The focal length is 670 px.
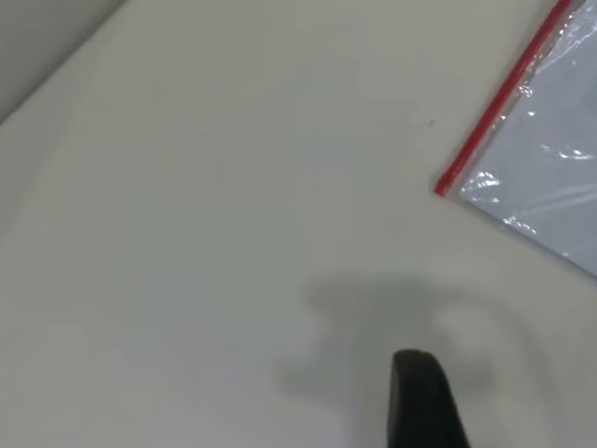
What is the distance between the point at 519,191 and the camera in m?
0.55

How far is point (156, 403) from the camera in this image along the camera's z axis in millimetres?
577

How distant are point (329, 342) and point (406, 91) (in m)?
0.22

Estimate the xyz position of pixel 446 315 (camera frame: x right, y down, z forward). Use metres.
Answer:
(0.121, 0.075, 0.552)

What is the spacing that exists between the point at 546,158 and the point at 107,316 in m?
0.39

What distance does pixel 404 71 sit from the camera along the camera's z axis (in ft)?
1.89

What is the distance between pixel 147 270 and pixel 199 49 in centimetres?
20.1

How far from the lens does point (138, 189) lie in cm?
59.8

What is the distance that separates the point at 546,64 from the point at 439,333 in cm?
23.7

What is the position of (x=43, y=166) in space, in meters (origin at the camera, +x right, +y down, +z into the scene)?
(-0.229, -0.052, 0.612)

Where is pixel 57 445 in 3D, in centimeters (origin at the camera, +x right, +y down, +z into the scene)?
(-20.9, 19.3, 58.6)

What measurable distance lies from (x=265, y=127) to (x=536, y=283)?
0.851 feet

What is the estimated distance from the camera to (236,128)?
0.59m

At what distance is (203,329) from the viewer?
1.897 ft

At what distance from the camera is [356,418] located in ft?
1.82

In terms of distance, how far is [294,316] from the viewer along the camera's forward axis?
22.39 inches

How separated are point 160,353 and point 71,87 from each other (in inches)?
9.94

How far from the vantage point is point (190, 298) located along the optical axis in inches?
22.92
